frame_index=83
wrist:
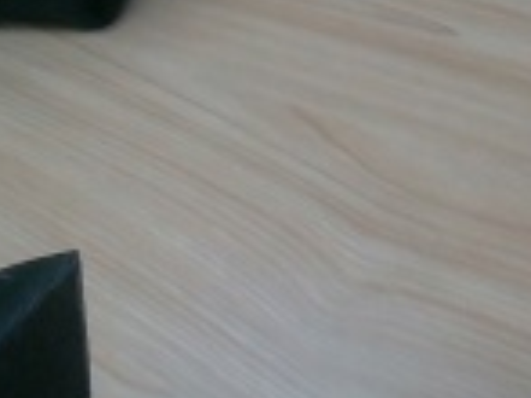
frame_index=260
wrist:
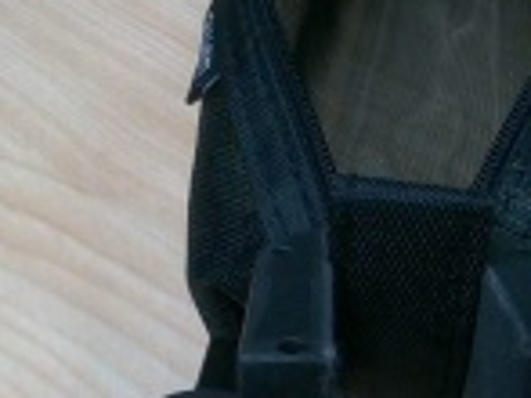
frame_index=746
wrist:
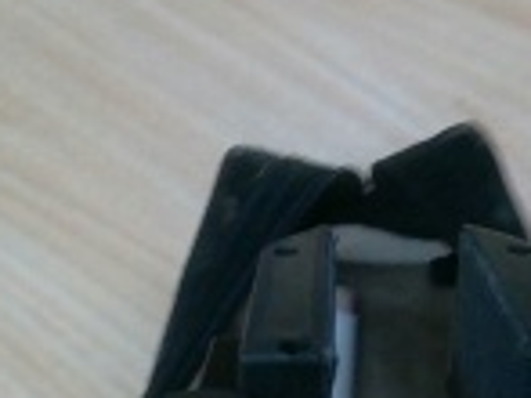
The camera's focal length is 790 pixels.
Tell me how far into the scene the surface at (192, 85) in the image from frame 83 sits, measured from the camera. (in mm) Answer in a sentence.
The photo places the surface at (192, 85) in the image from frame 83 at a depth of 255 millimeters.
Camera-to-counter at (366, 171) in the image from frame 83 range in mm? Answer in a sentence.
The camera depth at the counter at (366, 171) in the image from frame 83 is 217 millimeters.
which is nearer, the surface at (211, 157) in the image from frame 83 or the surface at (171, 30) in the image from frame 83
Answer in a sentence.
Checking the surface at (211, 157) in the image from frame 83 against the surface at (171, 30) in the image from frame 83, the one with less depth is the surface at (211, 157) in the image from frame 83.
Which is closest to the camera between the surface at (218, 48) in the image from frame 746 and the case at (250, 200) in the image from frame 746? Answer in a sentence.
Of the surface at (218, 48) in the image from frame 746 and the case at (250, 200) in the image from frame 746, nearest the camera position is the case at (250, 200) in the image from frame 746.
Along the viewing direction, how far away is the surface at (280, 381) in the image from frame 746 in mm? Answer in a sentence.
As far as I can tell, the surface at (280, 381) in the image from frame 746 is 73 millimeters from the camera.
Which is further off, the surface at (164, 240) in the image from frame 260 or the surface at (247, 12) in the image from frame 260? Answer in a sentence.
Comparing how far the surface at (164, 240) in the image from frame 260 and the surface at (247, 12) in the image from frame 260 are from the camera, the farther is the surface at (164, 240) in the image from frame 260.
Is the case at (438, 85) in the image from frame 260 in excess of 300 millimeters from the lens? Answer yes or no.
No
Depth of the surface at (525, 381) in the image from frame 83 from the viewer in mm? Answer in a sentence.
The photo places the surface at (525, 381) in the image from frame 83 at a depth of 165 millimeters.
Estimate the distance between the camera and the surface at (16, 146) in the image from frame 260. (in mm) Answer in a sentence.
The estimated depth of the surface at (16, 146) in the image from frame 260 from the camera is 234 millimeters.
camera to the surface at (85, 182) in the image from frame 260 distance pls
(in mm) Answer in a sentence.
Looking through the camera, the surface at (85, 182) in the image from frame 260 is about 220 millimeters away.
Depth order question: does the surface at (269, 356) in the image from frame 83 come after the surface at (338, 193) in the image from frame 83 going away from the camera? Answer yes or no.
No
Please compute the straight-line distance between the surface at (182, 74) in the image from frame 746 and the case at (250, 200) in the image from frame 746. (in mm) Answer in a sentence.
In the real scene, the surface at (182, 74) in the image from frame 746 and the case at (250, 200) in the image from frame 746 are separated by 121 millimeters, point to point.
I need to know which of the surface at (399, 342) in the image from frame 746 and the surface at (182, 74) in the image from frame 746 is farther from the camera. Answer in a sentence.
Of the pair the surface at (399, 342) in the image from frame 746 and the surface at (182, 74) in the image from frame 746, the one farther out is the surface at (182, 74) in the image from frame 746.
